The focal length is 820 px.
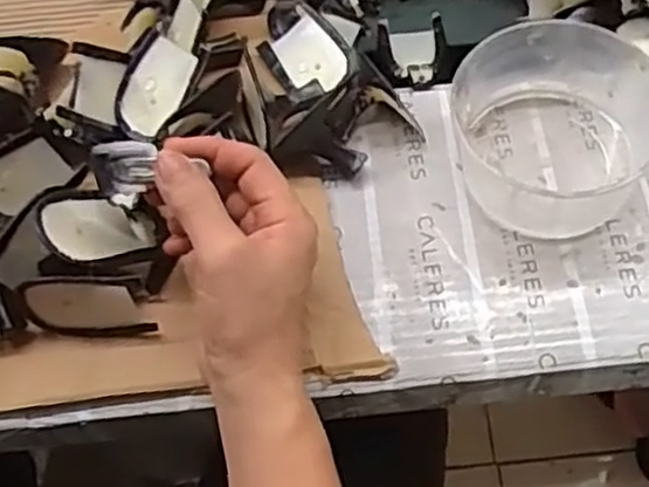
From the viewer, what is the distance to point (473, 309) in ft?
1.481

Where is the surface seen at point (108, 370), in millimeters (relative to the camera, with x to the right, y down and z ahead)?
(-113, 66, 450)

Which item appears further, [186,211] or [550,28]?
[550,28]

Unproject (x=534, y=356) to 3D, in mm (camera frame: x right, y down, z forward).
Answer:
(113, 60, 437)

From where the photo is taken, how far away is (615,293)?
444 millimetres

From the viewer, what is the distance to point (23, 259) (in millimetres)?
455

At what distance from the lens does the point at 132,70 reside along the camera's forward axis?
0.495 metres

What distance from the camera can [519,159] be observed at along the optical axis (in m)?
0.487

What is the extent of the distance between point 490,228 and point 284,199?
0.433 feet

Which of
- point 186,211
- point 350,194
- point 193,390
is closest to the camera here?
point 186,211

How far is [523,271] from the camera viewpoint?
18.07 inches

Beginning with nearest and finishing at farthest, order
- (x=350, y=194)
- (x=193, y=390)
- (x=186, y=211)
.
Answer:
(x=186, y=211) → (x=193, y=390) → (x=350, y=194)

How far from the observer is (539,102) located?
1.645 feet

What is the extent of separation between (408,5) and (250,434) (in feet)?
1.101

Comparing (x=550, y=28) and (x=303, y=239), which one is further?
(x=550, y=28)

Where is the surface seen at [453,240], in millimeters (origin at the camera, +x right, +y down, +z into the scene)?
(75, -2, 473)

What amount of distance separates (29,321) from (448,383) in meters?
0.227

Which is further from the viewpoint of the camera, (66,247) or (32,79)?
(32,79)

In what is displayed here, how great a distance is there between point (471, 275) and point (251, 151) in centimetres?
14.3

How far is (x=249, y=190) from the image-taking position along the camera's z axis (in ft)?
1.374

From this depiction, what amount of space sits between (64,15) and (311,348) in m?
0.308

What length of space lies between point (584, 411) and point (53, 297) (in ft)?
3.067

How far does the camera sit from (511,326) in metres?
0.444
